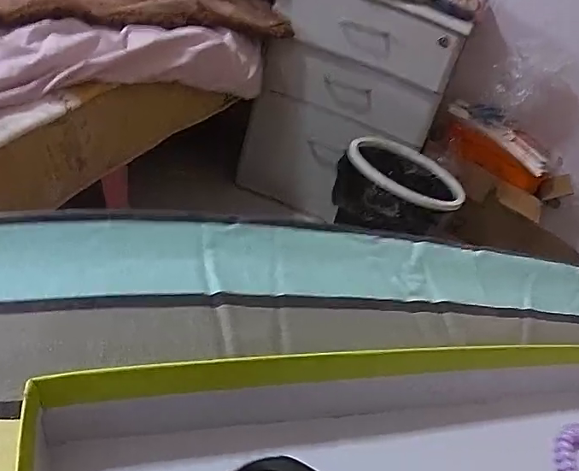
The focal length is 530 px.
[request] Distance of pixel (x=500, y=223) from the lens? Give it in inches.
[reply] Somewhere near 52.9 in.
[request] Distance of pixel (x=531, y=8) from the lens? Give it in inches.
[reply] I'd estimate 49.7 in.
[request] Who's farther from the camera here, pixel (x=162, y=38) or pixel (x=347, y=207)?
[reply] Pixel (x=347, y=207) lies farther out.
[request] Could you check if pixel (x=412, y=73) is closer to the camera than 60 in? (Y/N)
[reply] Y.
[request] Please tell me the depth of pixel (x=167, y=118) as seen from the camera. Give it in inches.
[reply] Its depth is about 36.7 in.
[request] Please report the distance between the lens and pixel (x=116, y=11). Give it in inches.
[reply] About 32.3 in from the camera.
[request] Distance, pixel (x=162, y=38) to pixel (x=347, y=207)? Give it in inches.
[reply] They're about 18.0 in apart.
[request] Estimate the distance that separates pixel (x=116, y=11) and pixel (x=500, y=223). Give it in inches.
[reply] Straight line: 41.1 in.
